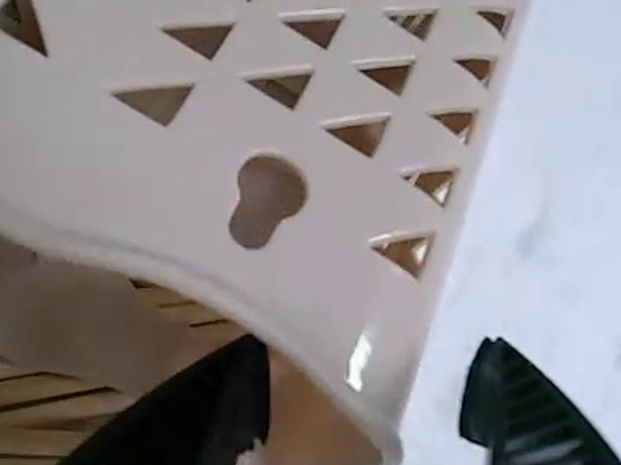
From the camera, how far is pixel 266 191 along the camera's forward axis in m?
0.114

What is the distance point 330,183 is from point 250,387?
0.123 ft

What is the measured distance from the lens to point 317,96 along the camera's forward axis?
0.120 metres

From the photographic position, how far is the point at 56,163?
9.7 centimetres

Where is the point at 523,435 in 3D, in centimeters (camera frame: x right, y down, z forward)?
(3.1, 2.9, 10.2)

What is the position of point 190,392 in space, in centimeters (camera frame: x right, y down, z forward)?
(-2.0, 2.6, 11.7)

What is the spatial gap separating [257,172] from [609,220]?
0.550 ft

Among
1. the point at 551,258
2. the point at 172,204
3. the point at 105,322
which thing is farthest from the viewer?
the point at 551,258

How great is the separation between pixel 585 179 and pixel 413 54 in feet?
0.448

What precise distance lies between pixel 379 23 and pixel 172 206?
5.6 cm

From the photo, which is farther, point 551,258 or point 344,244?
point 551,258

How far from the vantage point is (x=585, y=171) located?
0.247 meters

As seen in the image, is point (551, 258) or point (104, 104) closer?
point (104, 104)

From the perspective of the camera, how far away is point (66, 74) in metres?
0.103

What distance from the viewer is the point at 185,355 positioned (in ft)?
0.564

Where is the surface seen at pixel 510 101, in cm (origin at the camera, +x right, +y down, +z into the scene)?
(6.9, -4.5, 24.9)

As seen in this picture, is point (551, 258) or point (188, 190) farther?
point (551, 258)

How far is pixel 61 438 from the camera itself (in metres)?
0.157

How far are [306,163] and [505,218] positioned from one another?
132 mm

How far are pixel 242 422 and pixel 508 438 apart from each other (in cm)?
4.3

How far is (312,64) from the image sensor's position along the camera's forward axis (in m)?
0.122

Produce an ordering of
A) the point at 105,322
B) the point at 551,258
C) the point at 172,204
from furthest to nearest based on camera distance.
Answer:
the point at 551,258, the point at 105,322, the point at 172,204

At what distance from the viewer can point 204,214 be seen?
103 millimetres
